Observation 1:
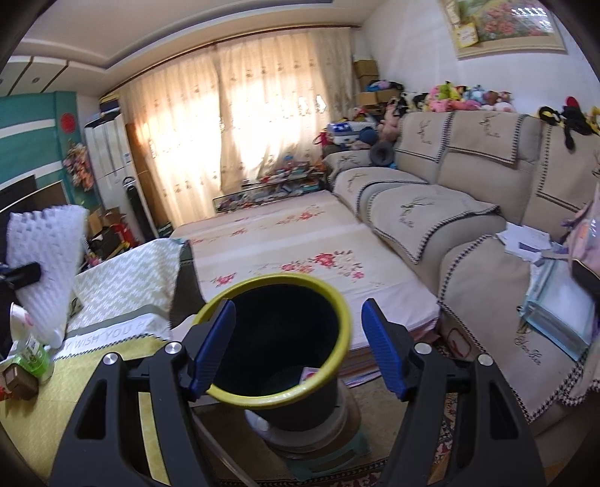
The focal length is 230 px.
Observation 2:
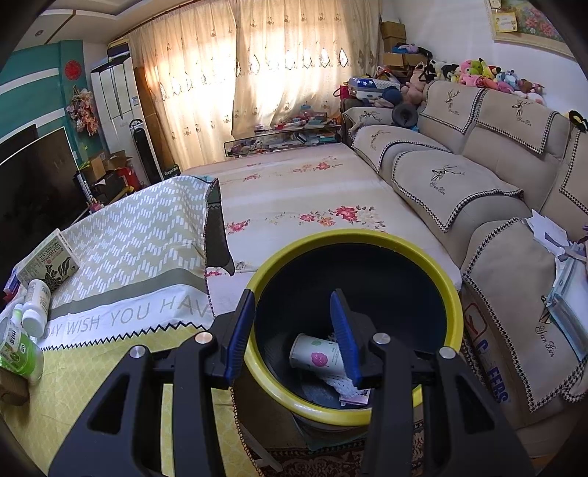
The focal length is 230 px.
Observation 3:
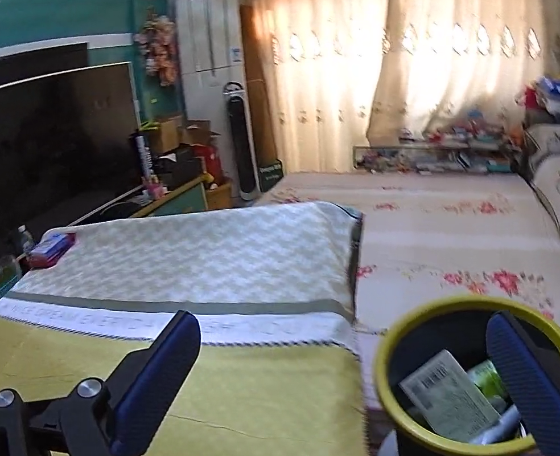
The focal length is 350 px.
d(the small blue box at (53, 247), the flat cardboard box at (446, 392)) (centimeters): 70
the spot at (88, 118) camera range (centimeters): 177
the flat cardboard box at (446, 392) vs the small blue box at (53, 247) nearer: flat cardboard box
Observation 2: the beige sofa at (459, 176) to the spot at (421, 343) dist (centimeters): 89
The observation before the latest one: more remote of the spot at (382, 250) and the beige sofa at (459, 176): beige sofa at (459, 176)
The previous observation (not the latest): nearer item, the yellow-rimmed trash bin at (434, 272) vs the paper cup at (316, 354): yellow-rimmed trash bin
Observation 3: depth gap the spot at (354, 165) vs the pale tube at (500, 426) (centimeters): 239
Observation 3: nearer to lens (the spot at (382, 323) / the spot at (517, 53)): spot at (382, 323)
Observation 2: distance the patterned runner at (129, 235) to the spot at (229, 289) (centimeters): 60
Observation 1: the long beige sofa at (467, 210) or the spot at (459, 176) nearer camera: long beige sofa at (467, 210)
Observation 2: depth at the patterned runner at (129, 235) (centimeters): 28
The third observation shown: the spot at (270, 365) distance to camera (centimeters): 31
